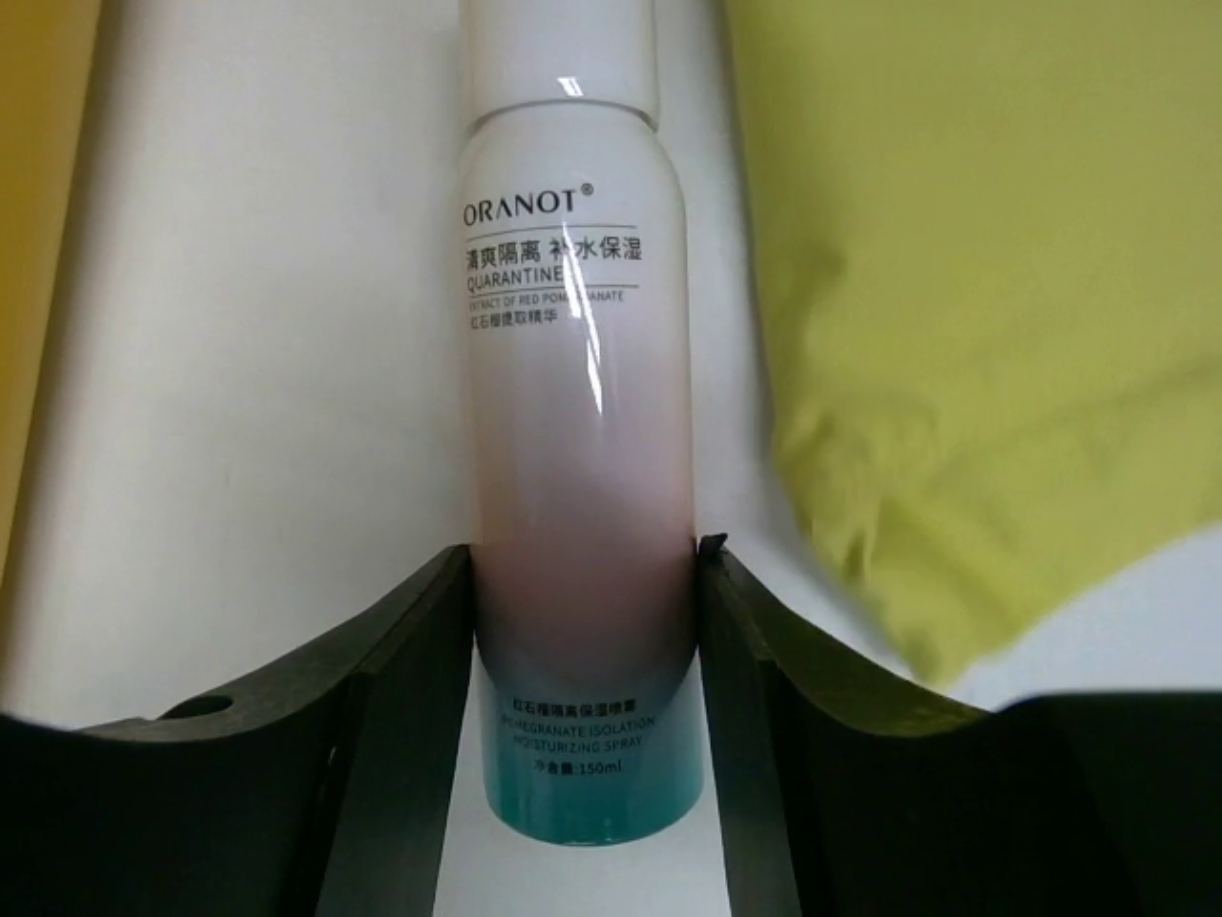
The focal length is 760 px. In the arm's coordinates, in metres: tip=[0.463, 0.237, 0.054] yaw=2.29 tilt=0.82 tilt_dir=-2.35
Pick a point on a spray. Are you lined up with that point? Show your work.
Spray: pixel (573, 440)
Going straight down, the gripper lands at: (588, 561)
Offset right in the image: about 0.001 m
Offset up in the image: about 0.024 m
Image right, in the arm's axes = (cos(yaw), sin(yaw)) = (cos(2.29), sin(2.29)) = (-0.659, 0.752)
Image up, in the arm's axes = (-sin(yaw), cos(yaw)) = (-0.752, -0.659)
Move = offset right * image right + offset up * image up = 0.001 * (-0.659, 0.752) + 0.024 * (-0.752, -0.659) = (-0.019, -0.015) m
Goal = tip + move = (0.463, 0.237) + (-0.019, -0.015) = (0.444, 0.222) m
Distance to move = sqrt((-0.019)^2 + (-0.015)^2) = 0.024 m
Lined up (within 0.02 m)? 0.024 >= 0.02, so no
